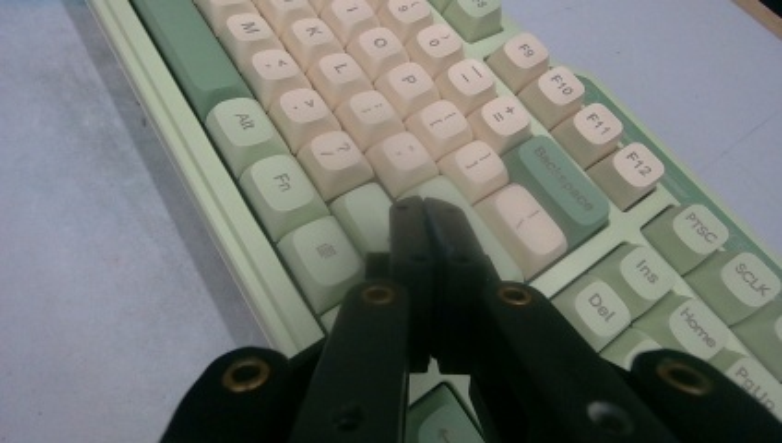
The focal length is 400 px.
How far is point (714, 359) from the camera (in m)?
0.108
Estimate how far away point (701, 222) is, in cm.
12.3
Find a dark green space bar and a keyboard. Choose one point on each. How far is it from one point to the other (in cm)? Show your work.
Dark green space bar: at (211, 80), depth ≈ 12.2 cm
Keyboard: at (338, 106), depth ≈ 13.0 cm
Difference across the image ≈ 3.9 cm
Depth difference = 13.0 − 12.2 = 0.8 cm
Total distance = √(difference across the image² + depth difference²) = √(3.9² + 0.8²) = 4.0 cm
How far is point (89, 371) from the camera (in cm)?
10.5
